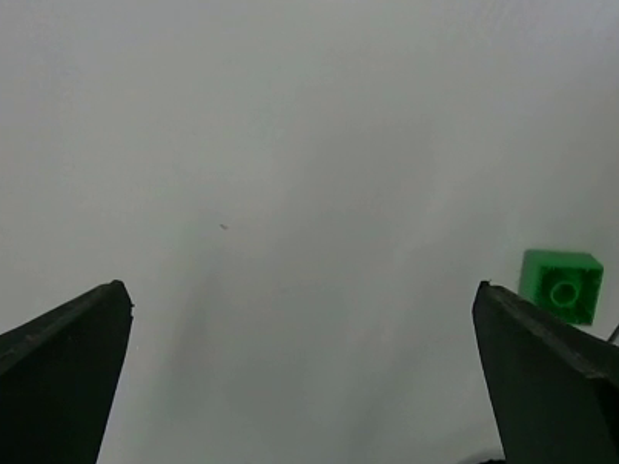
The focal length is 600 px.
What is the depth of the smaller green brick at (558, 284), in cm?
28.4
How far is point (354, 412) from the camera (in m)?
0.34
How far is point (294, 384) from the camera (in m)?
0.33
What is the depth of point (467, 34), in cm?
27.3
